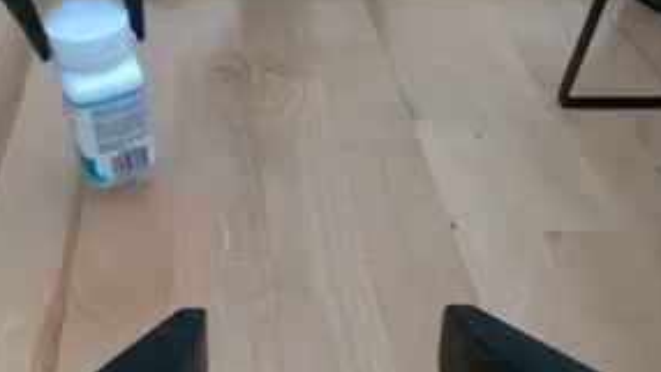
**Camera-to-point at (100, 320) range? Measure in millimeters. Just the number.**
317

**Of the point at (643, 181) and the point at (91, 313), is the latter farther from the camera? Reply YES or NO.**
NO

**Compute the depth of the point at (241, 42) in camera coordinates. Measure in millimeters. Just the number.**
513

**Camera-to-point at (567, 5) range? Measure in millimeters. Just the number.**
600

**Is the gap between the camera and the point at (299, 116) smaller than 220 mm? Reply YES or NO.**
NO

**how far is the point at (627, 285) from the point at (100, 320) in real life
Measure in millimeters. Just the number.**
246

